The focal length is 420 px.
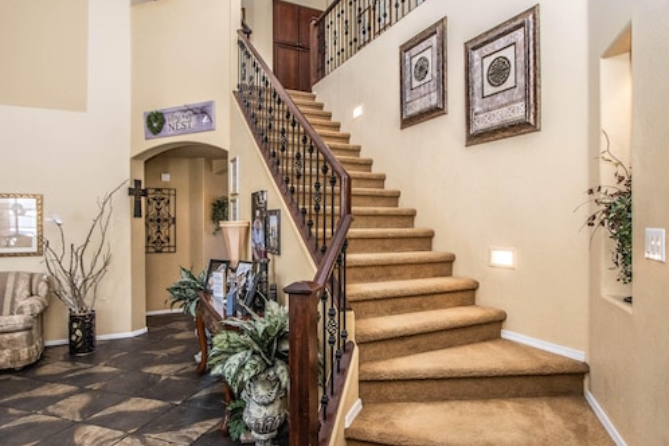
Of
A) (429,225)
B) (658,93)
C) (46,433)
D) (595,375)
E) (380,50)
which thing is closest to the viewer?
(658,93)

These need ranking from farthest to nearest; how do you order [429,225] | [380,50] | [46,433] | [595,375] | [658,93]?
[380,50] > [429,225] > [46,433] > [595,375] > [658,93]

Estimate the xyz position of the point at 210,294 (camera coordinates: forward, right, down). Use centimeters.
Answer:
(365, -108, 63)

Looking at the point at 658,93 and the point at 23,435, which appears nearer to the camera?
the point at 658,93

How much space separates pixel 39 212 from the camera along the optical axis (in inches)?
191

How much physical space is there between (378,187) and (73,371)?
137 inches

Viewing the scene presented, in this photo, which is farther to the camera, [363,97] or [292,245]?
[363,97]

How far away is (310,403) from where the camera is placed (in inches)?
69.9

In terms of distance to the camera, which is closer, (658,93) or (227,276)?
(658,93)

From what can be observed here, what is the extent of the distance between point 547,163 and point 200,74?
3.98m

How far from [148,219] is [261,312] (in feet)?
14.3

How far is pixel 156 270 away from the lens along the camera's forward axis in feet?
21.9

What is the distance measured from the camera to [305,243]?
283 centimetres

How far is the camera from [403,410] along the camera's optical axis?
2268mm

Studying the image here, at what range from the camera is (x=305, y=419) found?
1760mm

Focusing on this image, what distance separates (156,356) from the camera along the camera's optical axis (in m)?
4.42

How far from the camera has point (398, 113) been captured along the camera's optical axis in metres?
4.25

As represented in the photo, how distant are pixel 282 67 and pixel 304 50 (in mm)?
551

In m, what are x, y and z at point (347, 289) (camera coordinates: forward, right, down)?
(2.81, 0.09, 0.45)

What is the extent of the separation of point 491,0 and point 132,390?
426cm

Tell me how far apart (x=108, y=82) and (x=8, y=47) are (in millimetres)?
991

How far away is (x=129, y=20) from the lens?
5.18m

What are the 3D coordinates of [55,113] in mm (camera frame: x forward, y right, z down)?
(4901, -3233, -1270)
